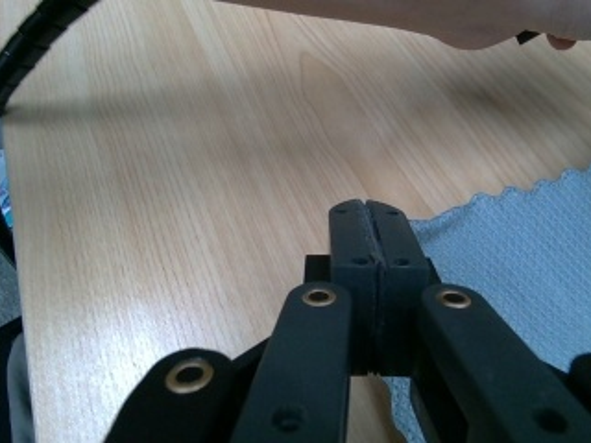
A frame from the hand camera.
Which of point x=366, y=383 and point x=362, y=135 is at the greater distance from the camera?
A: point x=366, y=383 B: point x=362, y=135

B

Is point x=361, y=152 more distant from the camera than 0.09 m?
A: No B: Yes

B

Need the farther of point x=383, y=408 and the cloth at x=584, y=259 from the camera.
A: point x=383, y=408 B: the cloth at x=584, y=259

B

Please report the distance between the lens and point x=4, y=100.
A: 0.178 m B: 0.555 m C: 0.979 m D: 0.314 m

A

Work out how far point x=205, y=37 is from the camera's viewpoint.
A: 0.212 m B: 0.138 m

A

